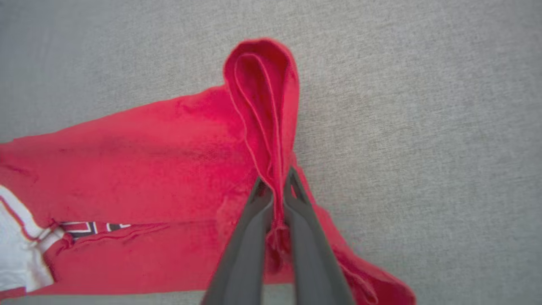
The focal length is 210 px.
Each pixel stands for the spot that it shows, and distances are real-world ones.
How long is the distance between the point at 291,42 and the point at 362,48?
5.0cm

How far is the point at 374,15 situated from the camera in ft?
0.472

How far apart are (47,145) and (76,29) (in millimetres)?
127

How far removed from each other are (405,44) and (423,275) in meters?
0.148

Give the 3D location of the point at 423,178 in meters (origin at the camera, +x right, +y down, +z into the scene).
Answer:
(0.095, 0.017, 0.127)

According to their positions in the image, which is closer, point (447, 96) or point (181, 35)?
point (447, 96)

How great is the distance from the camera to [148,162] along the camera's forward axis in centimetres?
16.4

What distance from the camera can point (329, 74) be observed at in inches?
5.67

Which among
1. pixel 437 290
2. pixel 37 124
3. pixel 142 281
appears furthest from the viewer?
pixel 37 124

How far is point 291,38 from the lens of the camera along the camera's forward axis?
0.506 ft

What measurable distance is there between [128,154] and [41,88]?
15.1cm

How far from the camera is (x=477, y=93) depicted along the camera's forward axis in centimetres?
12.5

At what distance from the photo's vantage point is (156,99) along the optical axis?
172 millimetres

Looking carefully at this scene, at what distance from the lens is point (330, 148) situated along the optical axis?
139 millimetres

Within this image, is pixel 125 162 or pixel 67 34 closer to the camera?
pixel 125 162

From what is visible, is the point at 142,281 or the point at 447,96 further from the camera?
the point at 142,281

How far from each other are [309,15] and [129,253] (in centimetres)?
23.3

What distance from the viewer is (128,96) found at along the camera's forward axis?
17.9 cm

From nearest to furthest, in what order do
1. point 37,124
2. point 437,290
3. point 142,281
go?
point 437,290
point 142,281
point 37,124

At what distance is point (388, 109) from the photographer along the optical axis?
0.134 metres

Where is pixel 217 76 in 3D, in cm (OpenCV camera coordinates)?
(-4.1, -5.8, 16.2)

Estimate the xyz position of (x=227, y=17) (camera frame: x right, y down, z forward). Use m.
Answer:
(-0.036, -0.110, 0.170)

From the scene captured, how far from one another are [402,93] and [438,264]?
0.108 meters
